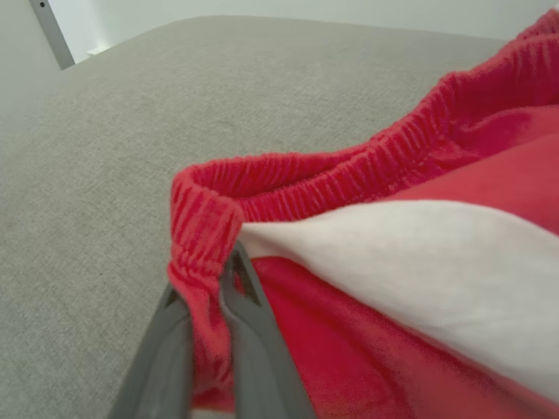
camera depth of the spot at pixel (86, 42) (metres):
1.06
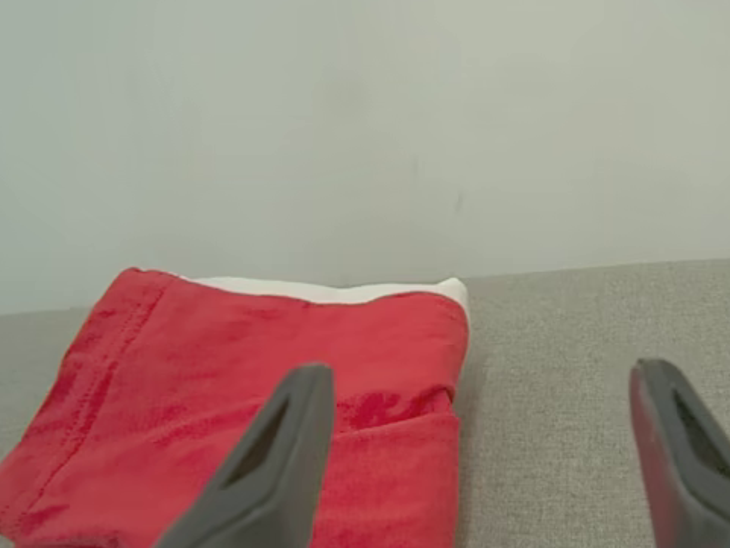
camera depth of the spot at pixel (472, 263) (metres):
0.66
